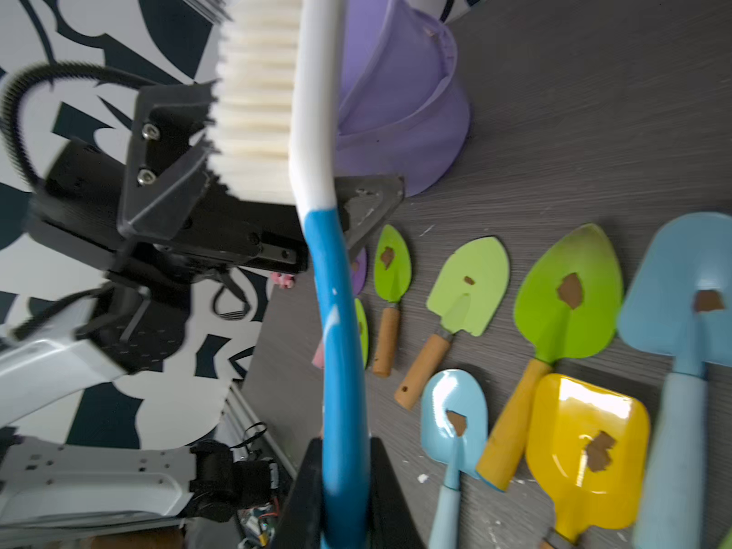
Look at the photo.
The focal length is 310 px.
Query: Which has the larger depth value, the brush at (330,309) or the spot at (524,498)? Use a full sentence.
Result: Depth comparison of the brush at (330,309) and the spot at (524,498): the farther is the spot at (524,498).
Query: Checking: how far is the desk at (615,119) from my camera right now, in centimetres? Use a full sentence.
Result: The desk at (615,119) sits 28.4 centimetres from the camera.
Query: How far away from the viewer does the spot at (563,100) sit, in centimetres? Use a full sentence.
Result: The spot at (563,100) sits 32.3 centimetres from the camera.
Query: Out of the spot at (72,285) and the spot at (311,122), which is closer in? Use a full sentence.
Result: Weighing the spot at (72,285) against the spot at (311,122) for camera distance, the nearer is the spot at (311,122).
Query: the spot at (592,39) further from lens than the spot at (297,149)
Reply YES or NO.
Result: YES
Query: Compute the depth of the spot at (460,293) in camera coordinates. Answer in centimetres. Use a full sentence.
Result: The scene depth at the spot at (460,293) is 34.5 centimetres.
Query: What's the length of the vector from the desk at (615,119) to the spot at (72,285), in centimetres? Use a full sentence.
Result: The estimated distance from the spot at (72,285) to the desk at (615,119) is 82.6 centimetres.
Query: So how far is the spot at (297,149) from the brush at (330,309), in centimetres? Use a full sentence.
Result: Taking depth into account, the spot at (297,149) and the brush at (330,309) are 4.0 centimetres apart.
